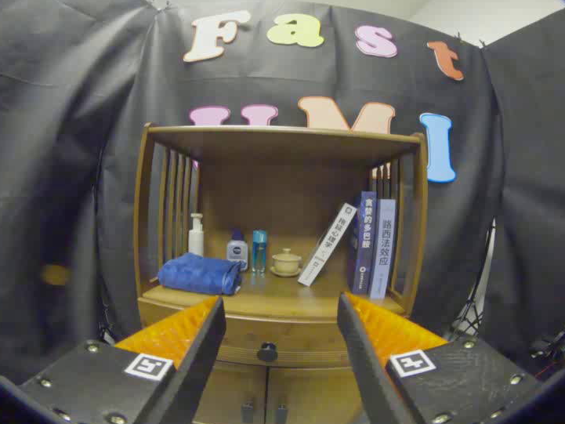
- Depth to the point at (363, 20), please.
[1] 84 centimeters
[2] 38 centimeters
- 1
- Note to self: check how much farther the point at (166, 244) is from the camera than the point at (181, 280).
[1] 4 centimeters
[2] 6 centimeters
[3] 13 centimeters
[4] 8 centimeters
- 4
- From the camera's point of view, which is nearer: the point at (392, 353) or the point at (222, 144)?
[1] the point at (222, 144)
[2] the point at (392, 353)
- 2
- Say which is nearer to the lens: the point at (405, 307) or the point at (96, 179).
[1] the point at (96, 179)
[2] the point at (405, 307)
- 2
- Estimate the real-world distance between the point at (405, 307) and the point at (222, 144).
[1] 31 centimeters
[2] 56 centimeters
- 2
- Determine the distance from the point at (166, 244) to the point at (181, 280).
[1] 21 centimeters
[2] 33 centimeters
[3] 51 centimeters
[4] 13 centimeters
- 4
- Estimate how far the point at (392, 353) lies from the point at (363, 20) in the physical scene.
[1] 65 centimeters
[2] 14 centimeters
[3] 30 centimeters
[4] 138 centimeters
- 4
